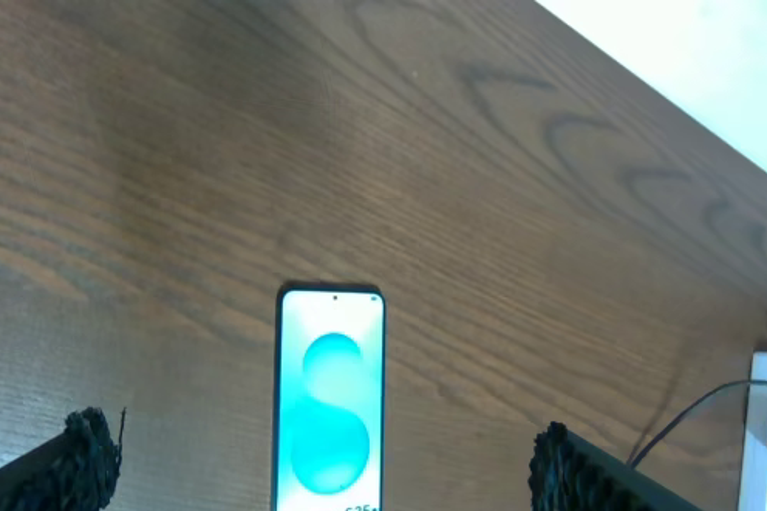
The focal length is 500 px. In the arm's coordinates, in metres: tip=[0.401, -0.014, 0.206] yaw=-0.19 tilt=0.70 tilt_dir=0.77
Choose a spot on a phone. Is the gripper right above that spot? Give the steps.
Phone: at (328, 412)
Spot straight below the gripper: (157, 370)
Offset right in the picture ≈ 0.104 m
Offset up in the picture ≈ -0.028 m
Picture right, in the arm's axes = (cos(yaw), sin(yaw)) = (cos(-0.19), sin(-0.19)) = (0.982, -0.189)
Picture up, in the arm's axes = (-sin(yaw), cos(yaw)) = (0.189, 0.982)
Move = offset right × picture right + offset up × picture up = 0.104 × (0.982, -0.189) + (-0.028) × (0.189, 0.982) = (0.097, -0.047) m
Goal = tip + move = (0.401, -0.014) + (0.097, -0.047) = (0.498, -0.061) m
Distance to move = √(0.097² + (-0.047)²) = 0.108 m
Lined up (within 0.02 m)? 0.108 ≥ 0.02, so no
